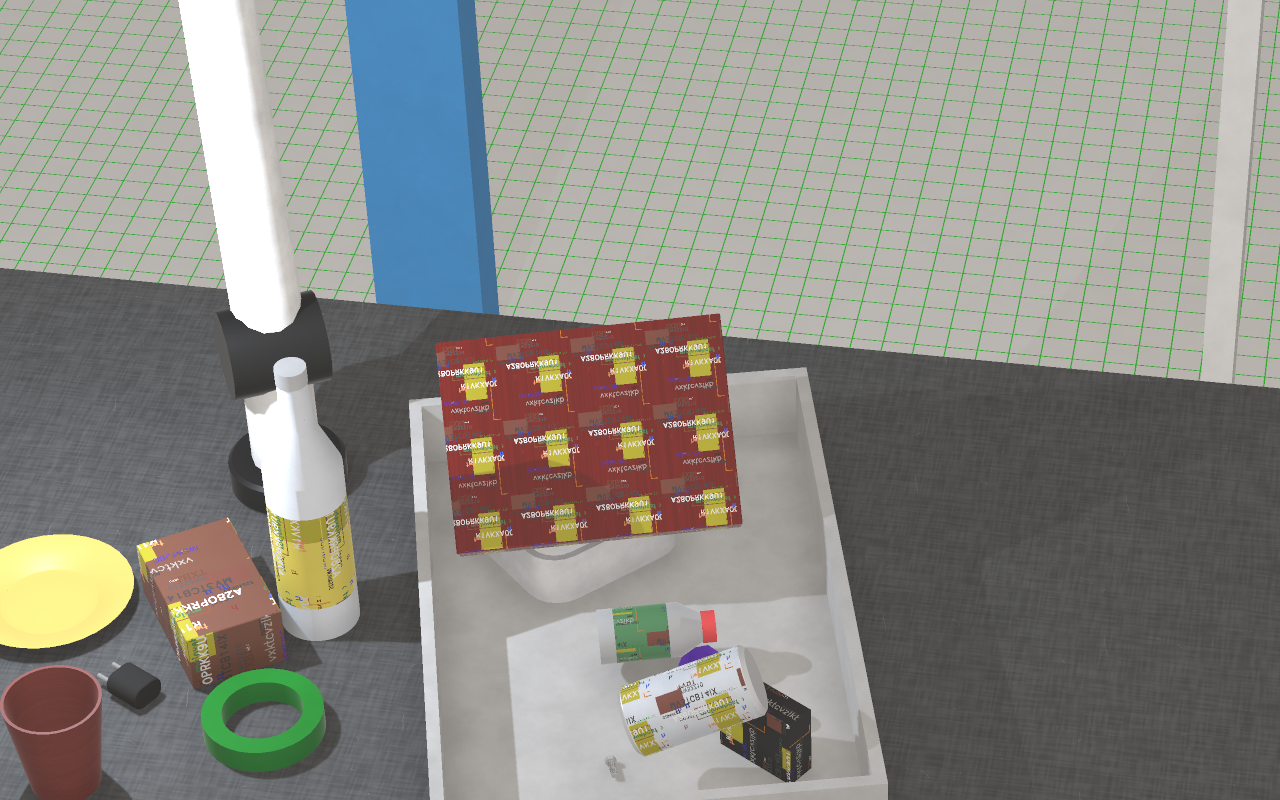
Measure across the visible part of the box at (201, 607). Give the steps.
Actual size ≈ 10.5 cm
Endpoints: (162, 628), (260, 577)
Size in the image = √((260 − 162)² + (628 − 577)²) = 110 px
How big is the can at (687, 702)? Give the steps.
Actual size ≈ 13.0 cm
Endpoints: (623, 724), (761, 677)
Size in the image = √((761 − 623)² + (724 − 677)²) = 146 px
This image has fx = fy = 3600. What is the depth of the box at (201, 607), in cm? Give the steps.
Depth = focal length × actual size ÷ size in the image = 3600 × 10.5 ÷ 110 = 343.6 cm
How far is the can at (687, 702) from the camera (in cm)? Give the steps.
Depth = focal length × actual size ÷ size in the image = 3600 × 13.0 ÷ 146 = 320.5 cm
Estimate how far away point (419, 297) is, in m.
5.191
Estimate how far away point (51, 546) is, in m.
3.539
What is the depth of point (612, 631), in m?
3.333
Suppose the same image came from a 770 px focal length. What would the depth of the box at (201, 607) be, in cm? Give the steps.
Depth = focal length × actual size ÷ size in the image = 770 × 10.5 ÷ 110 = 73.5 cm
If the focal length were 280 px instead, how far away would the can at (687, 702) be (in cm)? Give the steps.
Depth = focal length × actual size ÷ size in the image = 280 × 13.0 ÷ 146 = 24.9 cm
